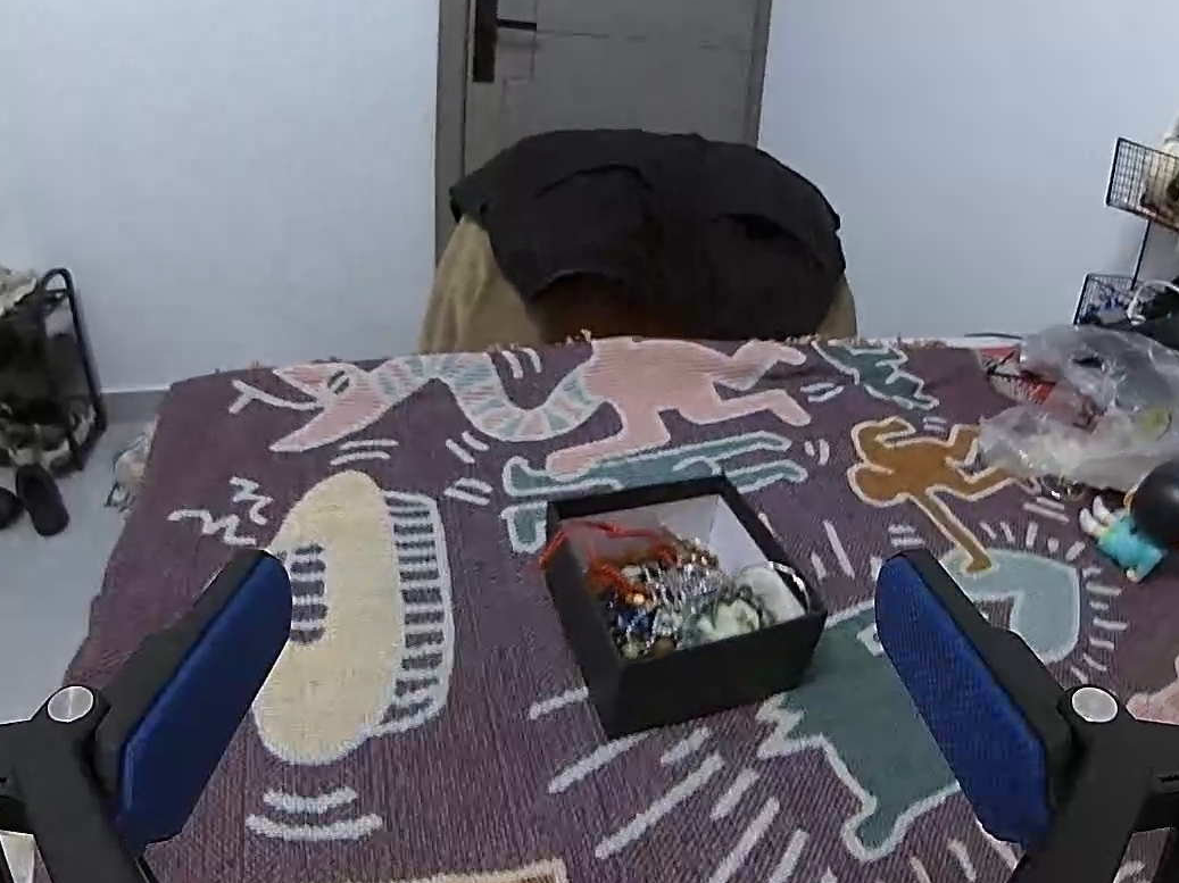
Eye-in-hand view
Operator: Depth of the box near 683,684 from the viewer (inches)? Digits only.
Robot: 11.0
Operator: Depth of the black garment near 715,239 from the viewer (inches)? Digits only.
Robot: 32.3
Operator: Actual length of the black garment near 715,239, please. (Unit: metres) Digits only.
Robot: 0.490
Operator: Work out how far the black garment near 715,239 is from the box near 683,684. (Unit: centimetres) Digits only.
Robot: 61.9
